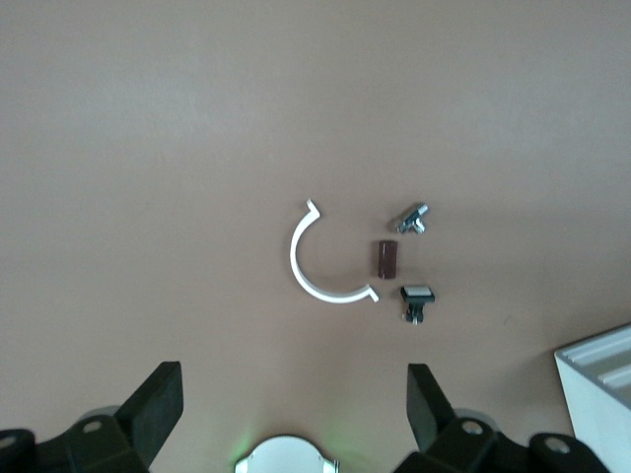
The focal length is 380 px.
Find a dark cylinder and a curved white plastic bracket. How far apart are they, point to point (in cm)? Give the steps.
Dark cylinder: at (386, 271), depth ≈ 62.1 cm
Curved white plastic bracket: at (367, 291), depth ≈ 63.0 cm
Gap in the image plane ≈ 4.5 cm
Depth gap = 63.0 - 62.1 = 0.9 cm
Straight-line distance = √(gap in the image plane² + depth gap²) = √(4.5² + 0.9²) = 4.6 cm
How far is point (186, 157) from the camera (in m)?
0.591
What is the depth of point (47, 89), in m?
0.561
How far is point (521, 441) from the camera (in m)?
0.736
